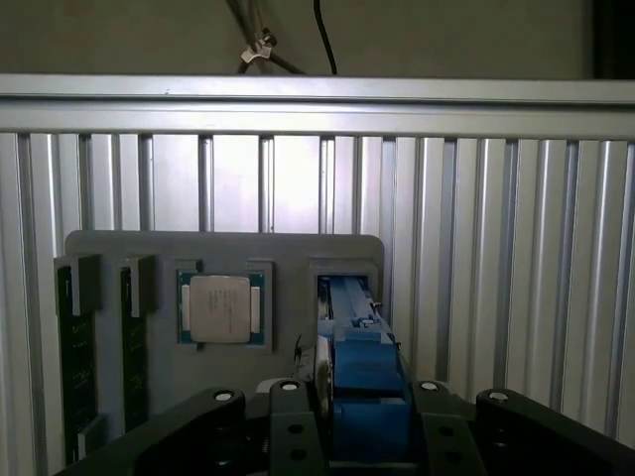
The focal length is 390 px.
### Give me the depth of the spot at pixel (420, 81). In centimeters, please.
24.7 cm

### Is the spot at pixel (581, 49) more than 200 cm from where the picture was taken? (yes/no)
no

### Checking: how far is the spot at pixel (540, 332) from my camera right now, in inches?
10.3 in

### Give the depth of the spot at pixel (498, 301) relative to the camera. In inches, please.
10.3 in

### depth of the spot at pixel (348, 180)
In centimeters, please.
25.4 cm

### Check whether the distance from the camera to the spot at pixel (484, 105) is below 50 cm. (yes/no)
yes

